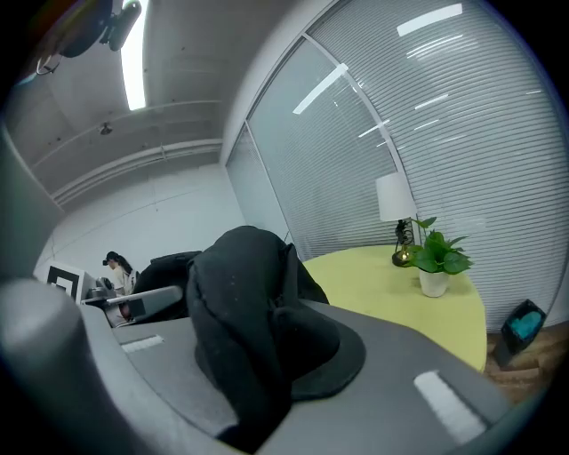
Input: Which of the two, the spot at pixel (277, 182) or the spot at pixel (220, 219), is further from the camera?
Output: spot at pixel (220, 219)
Input: Let me check the distance from the spot at pixel (212, 216) to the spot at pixel (176, 179). (in centimetres) Round it. Digits only.
Output: 101
Input: In this image, which is closer: the spot at pixel (176, 179) or the spot at pixel (313, 190)?
Output: spot at pixel (313, 190)
Input: i need the depth for the spot at pixel (392, 163)
(in centimetres) Round it. Digits only.
Output: 57
Input: What distance separates the spot at pixel (220, 219) from the spot at pixel (313, 190) in centimetres? Round it. Digits only.
Output: 184
Input: For the spot at pixel (212, 216) and the spot at pixel (284, 218), whose distance to the camera is larger?
Output: spot at pixel (212, 216)
Input: How long would a straight line from the spot at pixel (392, 163) to the spot at pixel (284, 218) be in centimetres? Round it. Digits only.
Output: 108
